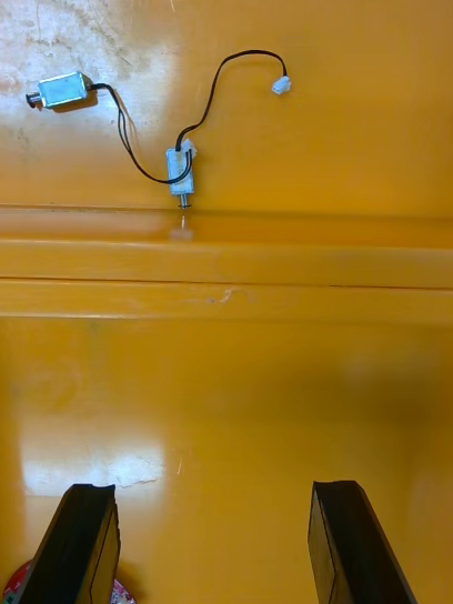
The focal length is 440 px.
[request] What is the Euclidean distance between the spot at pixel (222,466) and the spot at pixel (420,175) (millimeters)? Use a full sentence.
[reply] As the crow flies, the spot at pixel (222,466) to the spot at pixel (420,175) is 194mm.
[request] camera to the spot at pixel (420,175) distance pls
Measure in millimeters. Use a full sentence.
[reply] The camera sees the spot at pixel (420,175) at a depth of 215mm.
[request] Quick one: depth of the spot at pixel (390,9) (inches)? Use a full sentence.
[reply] The spot at pixel (390,9) sits 7.6in from the camera.
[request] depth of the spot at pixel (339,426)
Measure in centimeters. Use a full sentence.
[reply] In this image, the depth of the spot at pixel (339,426) is roughly 25.5cm.
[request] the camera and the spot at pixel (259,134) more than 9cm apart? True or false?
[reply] True
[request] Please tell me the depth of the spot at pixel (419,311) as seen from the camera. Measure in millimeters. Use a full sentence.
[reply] The z-distance from the camera to the spot at pixel (419,311) is 168mm.
